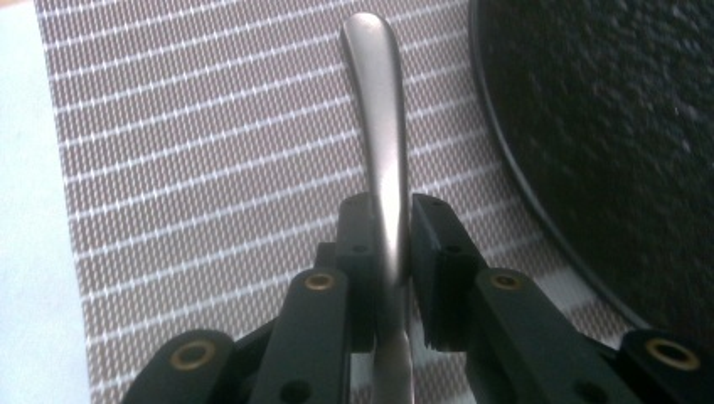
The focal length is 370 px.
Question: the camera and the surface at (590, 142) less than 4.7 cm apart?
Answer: No

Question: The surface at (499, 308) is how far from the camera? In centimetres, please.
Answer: 6.3 cm

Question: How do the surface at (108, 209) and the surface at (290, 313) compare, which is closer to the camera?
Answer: The surface at (290, 313)

